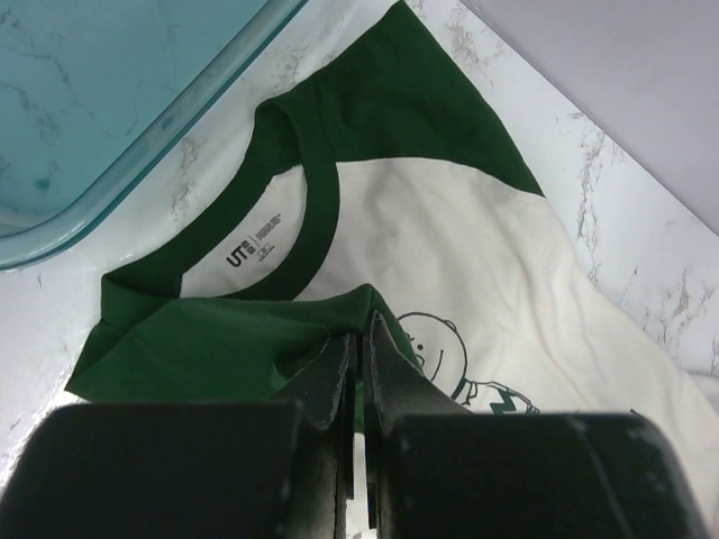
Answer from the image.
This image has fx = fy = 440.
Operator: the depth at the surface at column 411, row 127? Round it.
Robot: around 32 centimetres
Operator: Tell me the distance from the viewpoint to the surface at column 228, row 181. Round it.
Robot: around 31 centimetres
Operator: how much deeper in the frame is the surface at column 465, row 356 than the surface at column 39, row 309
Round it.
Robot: around 9 centimetres
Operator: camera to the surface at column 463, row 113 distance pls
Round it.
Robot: around 30 centimetres
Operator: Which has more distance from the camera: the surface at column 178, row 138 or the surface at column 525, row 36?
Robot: the surface at column 525, row 36
